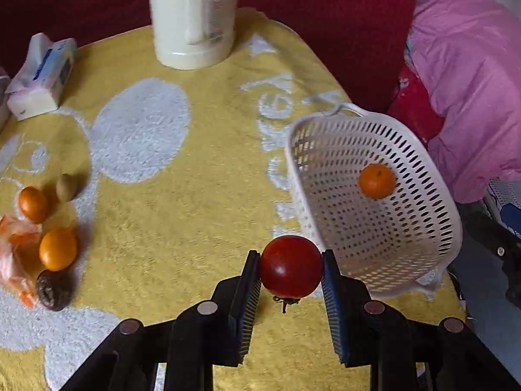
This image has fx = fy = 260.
### After mirroring the image left-to-right, is the white perforated basket at pixel (389,243) on the left or right side?
(A) left (B) right
A

### Which side of the image has the white perforated basket at pixel (389,243) in it, right or left?
(A) left (B) right
B

